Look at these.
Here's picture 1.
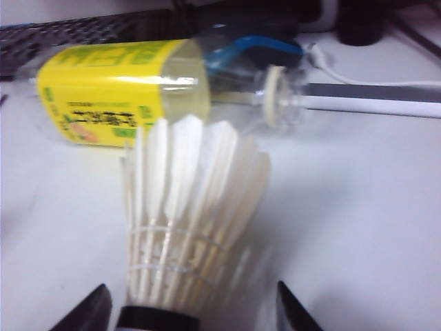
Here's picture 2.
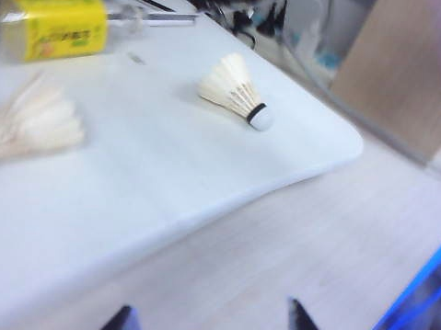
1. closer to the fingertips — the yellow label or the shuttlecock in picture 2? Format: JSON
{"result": "shuttlecock"}
